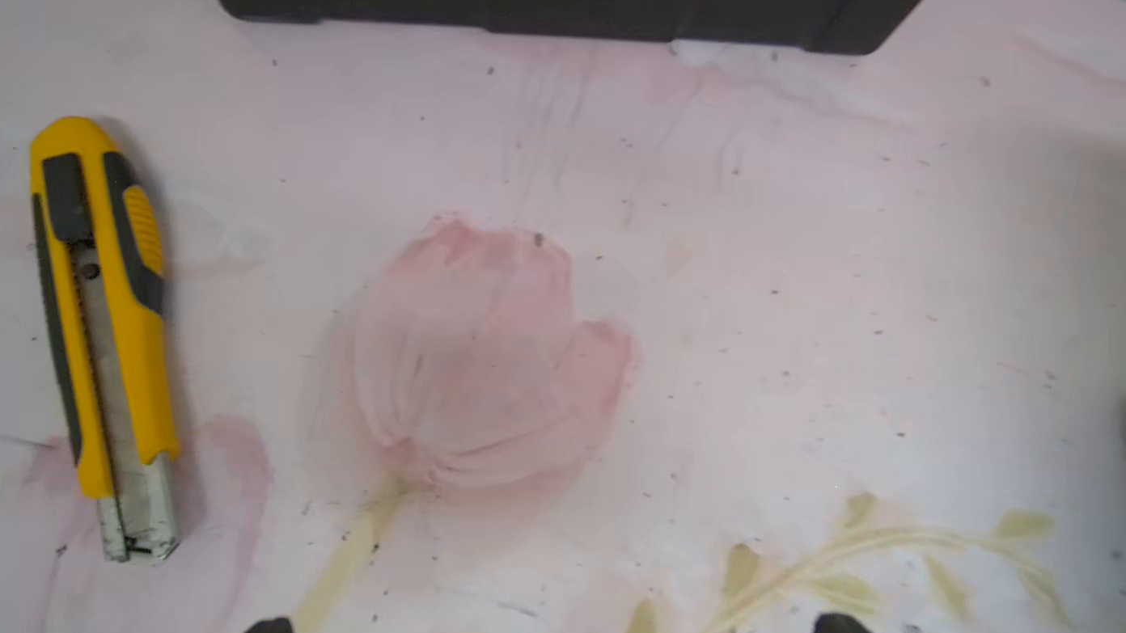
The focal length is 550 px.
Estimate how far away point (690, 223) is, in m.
0.25
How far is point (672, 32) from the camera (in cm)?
27.3
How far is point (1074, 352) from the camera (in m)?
0.25
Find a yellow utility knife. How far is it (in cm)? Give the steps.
Position in the image: (112, 339)
Opposite edges: (82, 117), (139, 559)
Span in pixels = sqrt((139 - 82)^2 + (559 - 117)^2) = 446 px
Real span ≈ 15.3 cm
Distance = focal length * real span / span in pixels = 550 * 15.3 / 446 = 18.9 cm
